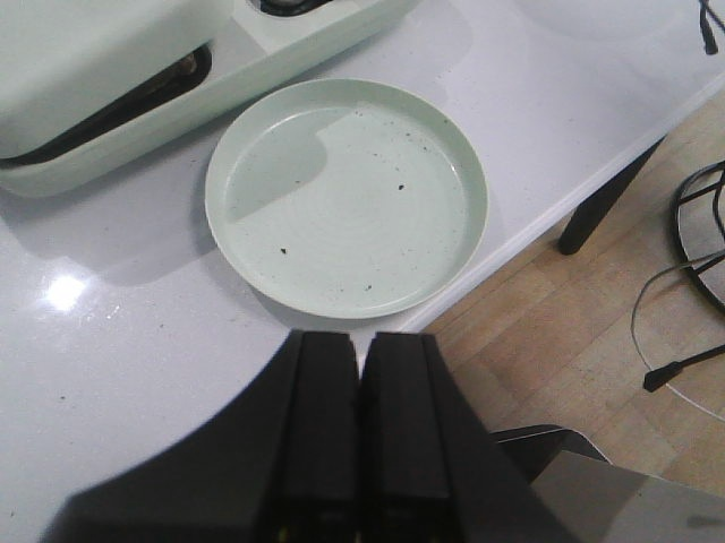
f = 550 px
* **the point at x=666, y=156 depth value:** 140.1 cm
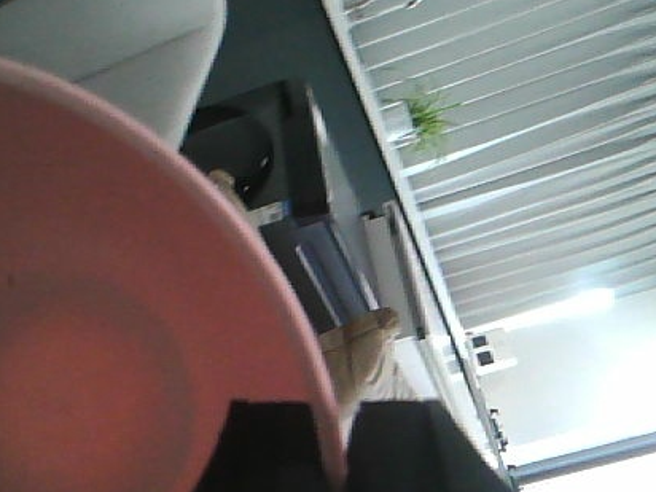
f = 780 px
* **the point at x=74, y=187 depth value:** 13.8 cm
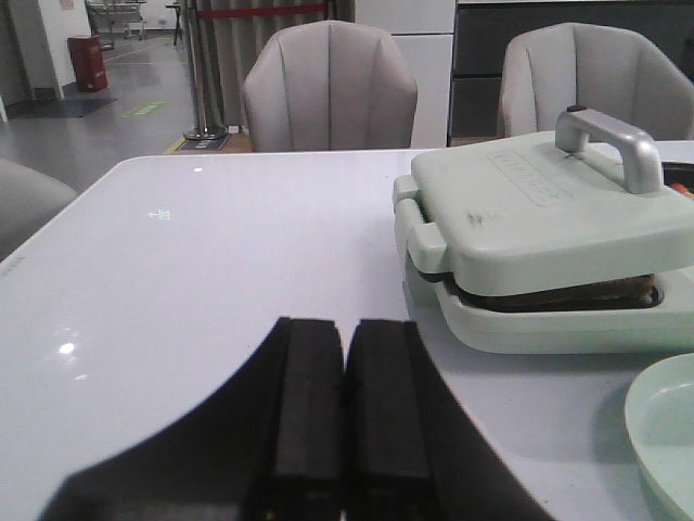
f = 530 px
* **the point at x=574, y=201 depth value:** 37.9 cm
